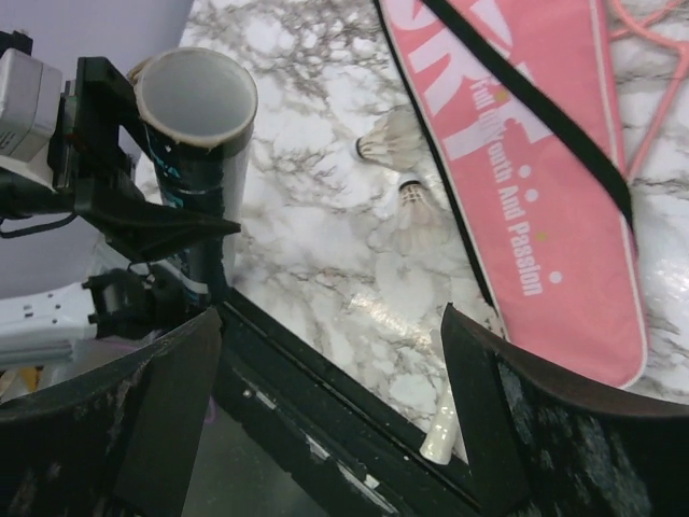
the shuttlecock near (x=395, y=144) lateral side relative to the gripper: right
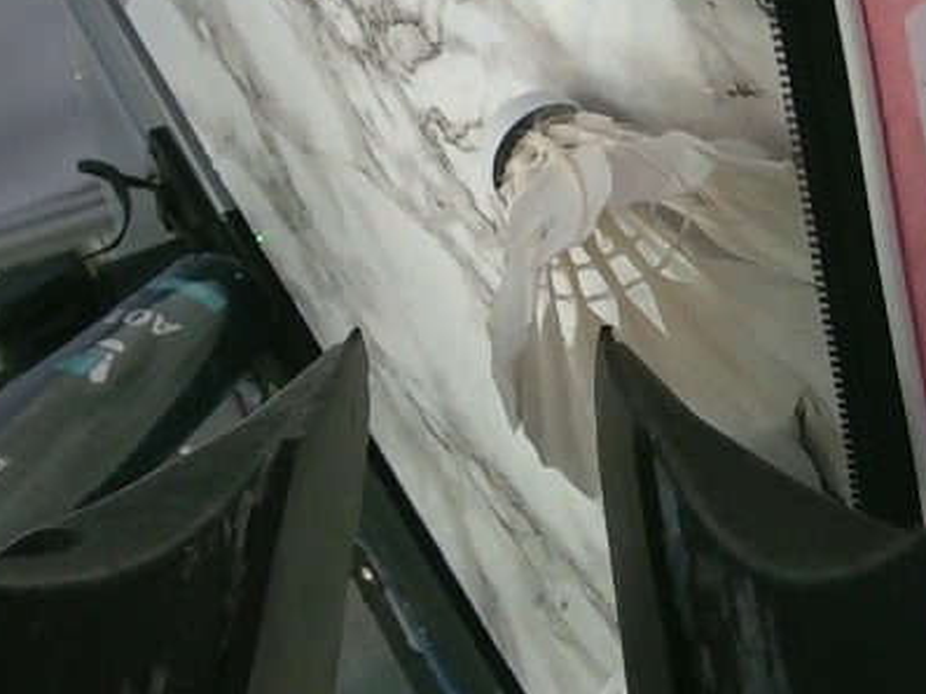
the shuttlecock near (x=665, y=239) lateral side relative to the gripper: right
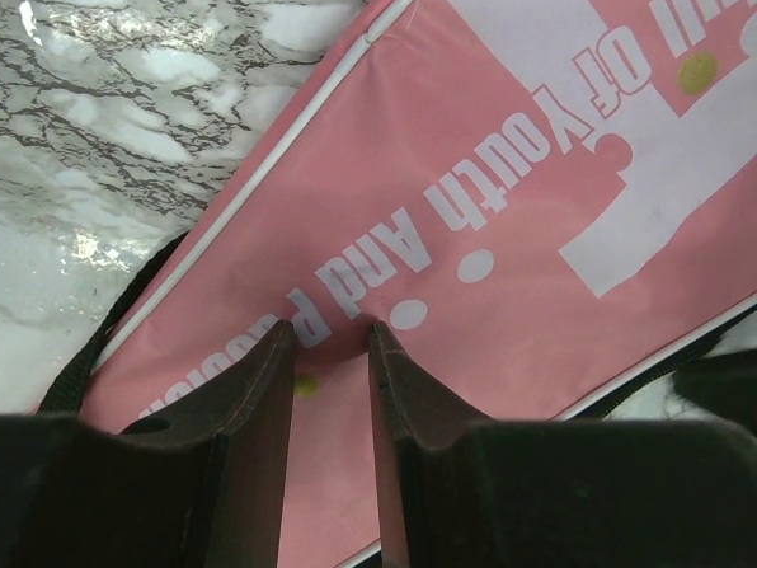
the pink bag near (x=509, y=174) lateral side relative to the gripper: right
